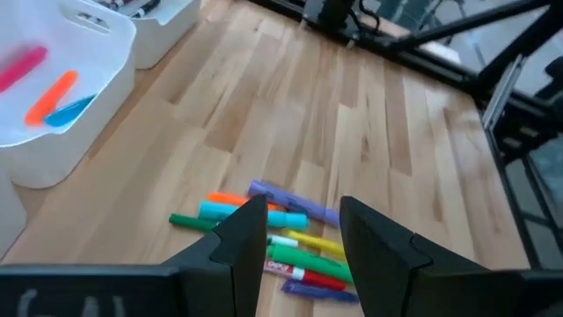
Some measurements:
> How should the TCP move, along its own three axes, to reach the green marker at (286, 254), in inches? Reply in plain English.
Measured from the fingertips in the gripper's frame, the green marker at (286, 254) lies 0.3 inches left, 5.4 inches down and 5.8 inches forward.
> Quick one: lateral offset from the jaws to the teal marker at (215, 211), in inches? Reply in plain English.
3.2 inches left.
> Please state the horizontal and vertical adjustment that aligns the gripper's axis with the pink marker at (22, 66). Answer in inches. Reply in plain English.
Aligning the claw with the pink marker at (22, 66) in the gripper's own frame takes 12.2 inches left and 1.8 inches up.
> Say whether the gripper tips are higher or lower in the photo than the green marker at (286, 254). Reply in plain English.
In the photo, the gripper tips appear higher than the green marker at (286, 254).
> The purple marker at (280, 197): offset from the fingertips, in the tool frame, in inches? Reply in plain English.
Move the gripper 0.6 inches left, 3.8 inches down and 7.7 inches forward.
